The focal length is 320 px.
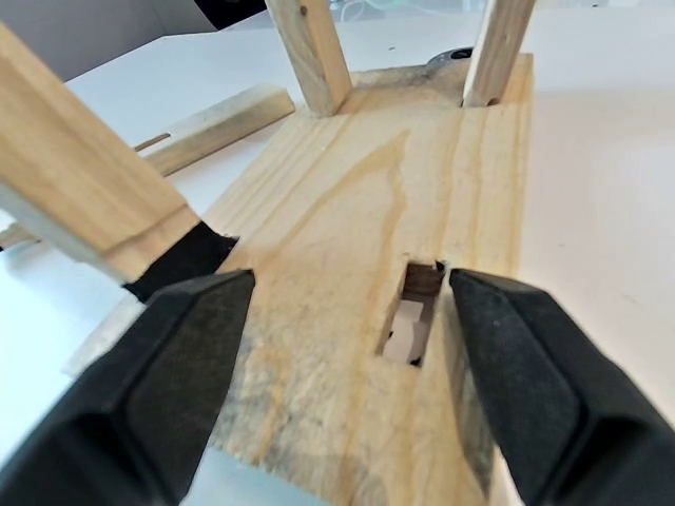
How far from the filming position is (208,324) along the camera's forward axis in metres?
0.071

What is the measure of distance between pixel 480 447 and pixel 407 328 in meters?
0.037

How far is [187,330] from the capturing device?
2.52 inches

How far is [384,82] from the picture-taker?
201 millimetres

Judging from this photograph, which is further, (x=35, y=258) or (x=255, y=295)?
(x=35, y=258)

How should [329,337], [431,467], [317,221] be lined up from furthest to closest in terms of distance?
1. [317,221]
2. [329,337]
3. [431,467]

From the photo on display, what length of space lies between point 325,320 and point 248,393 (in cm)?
3.1

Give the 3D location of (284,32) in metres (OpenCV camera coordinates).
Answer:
(-0.030, -0.125, 0.168)

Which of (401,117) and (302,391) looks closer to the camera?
(302,391)

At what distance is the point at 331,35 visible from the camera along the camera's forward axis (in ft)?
0.586

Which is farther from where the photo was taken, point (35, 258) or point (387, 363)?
point (35, 258)

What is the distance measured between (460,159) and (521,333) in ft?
0.315

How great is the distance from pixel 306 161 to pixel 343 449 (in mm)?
134

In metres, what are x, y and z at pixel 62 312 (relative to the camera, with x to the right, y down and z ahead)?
(-0.145, 0.023, 0.166)

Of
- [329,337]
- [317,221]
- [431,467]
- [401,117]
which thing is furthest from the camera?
[401,117]

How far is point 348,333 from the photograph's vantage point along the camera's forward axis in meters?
0.097

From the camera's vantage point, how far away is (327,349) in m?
0.095

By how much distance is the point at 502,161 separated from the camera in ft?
0.433

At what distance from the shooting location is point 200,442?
0.068m

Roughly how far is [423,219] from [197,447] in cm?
9.6

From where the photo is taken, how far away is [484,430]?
0.255ft

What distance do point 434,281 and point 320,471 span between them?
0.067m

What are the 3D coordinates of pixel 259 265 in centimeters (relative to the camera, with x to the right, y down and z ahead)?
(-3.1, -0.1, 12.1)
